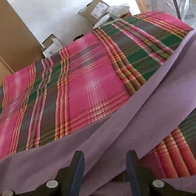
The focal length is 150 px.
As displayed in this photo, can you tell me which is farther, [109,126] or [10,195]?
[109,126]

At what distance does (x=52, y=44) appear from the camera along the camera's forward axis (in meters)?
1.234

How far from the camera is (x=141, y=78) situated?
217 mm

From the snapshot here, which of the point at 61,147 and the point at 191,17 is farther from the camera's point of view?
the point at 191,17

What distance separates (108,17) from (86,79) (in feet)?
2.957

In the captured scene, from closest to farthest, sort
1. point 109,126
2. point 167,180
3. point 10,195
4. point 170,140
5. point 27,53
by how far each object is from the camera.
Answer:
point 10,195 → point 167,180 → point 170,140 → point 109,126 → point 27,53

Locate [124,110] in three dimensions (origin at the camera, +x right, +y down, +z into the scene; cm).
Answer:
(3.0, 1.4, 16.7)

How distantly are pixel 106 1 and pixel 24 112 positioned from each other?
45.24 inches

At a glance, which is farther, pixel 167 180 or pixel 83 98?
pixel 83 98

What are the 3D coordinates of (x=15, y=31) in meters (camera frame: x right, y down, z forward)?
(-0.674, -0.555, 1.033)

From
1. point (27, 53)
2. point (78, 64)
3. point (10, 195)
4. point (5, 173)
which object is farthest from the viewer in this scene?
point (27, 53)

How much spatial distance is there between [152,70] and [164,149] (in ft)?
0.419

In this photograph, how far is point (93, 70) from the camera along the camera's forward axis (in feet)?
0.999

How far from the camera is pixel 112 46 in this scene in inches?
13.51

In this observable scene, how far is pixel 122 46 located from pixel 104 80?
109 mm

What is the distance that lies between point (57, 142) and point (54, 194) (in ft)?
0.413

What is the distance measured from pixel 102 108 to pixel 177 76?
4.36 inches

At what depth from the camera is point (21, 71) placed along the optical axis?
1.730 ft

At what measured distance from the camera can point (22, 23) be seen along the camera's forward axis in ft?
3.807

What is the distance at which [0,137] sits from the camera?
0.340m

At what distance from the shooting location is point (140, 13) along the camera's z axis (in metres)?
1.139

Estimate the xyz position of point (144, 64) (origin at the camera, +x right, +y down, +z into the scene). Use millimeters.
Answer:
(75, -54, 235)

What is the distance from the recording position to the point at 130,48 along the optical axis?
29.7 centimetres
